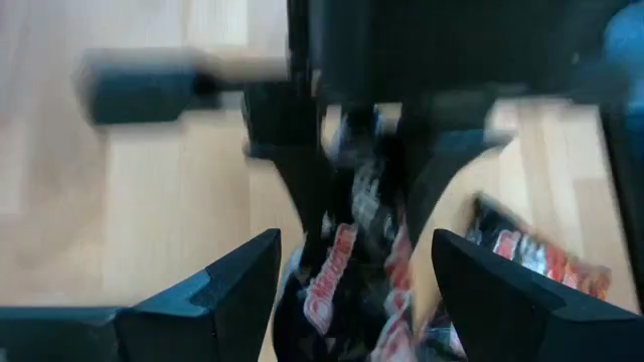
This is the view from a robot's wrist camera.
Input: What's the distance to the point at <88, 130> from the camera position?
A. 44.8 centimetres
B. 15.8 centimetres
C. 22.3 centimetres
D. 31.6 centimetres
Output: C.
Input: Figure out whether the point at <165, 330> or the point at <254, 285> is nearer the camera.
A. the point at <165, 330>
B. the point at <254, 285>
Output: A.
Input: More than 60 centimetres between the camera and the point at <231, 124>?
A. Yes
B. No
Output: B.
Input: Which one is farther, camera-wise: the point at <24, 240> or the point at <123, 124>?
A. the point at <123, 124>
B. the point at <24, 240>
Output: B.
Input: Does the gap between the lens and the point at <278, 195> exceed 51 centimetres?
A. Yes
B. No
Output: B.
